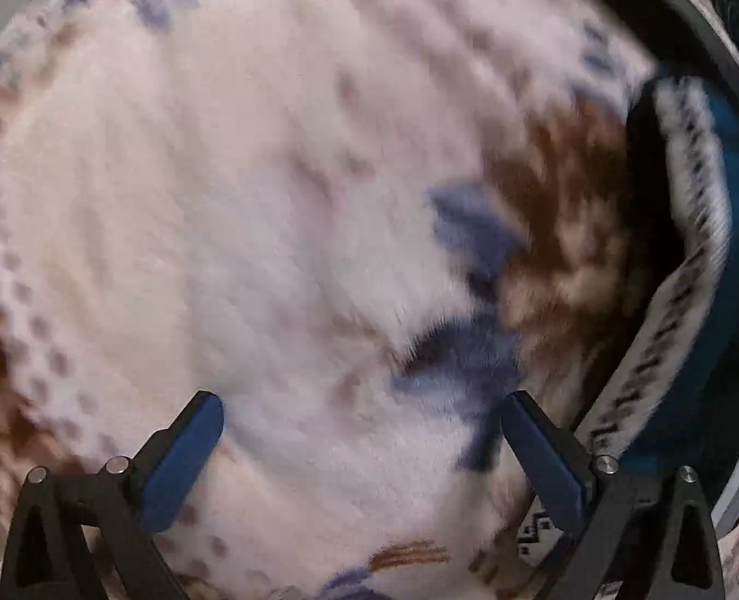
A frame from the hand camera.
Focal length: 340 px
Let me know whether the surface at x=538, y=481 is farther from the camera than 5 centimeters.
Yes.

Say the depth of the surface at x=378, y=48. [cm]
~11.4 centimeters.

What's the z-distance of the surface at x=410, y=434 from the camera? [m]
~0.099 meters.

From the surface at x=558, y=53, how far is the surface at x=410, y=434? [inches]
~7.8 inches.

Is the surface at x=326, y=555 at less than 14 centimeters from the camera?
Yes.

